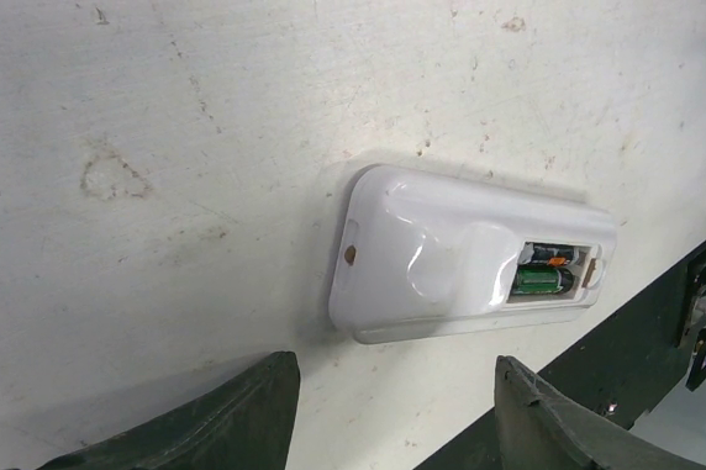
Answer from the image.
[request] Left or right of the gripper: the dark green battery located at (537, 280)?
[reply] I'm going with right.
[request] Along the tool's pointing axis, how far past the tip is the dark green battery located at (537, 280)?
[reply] It's 4.6 cm.
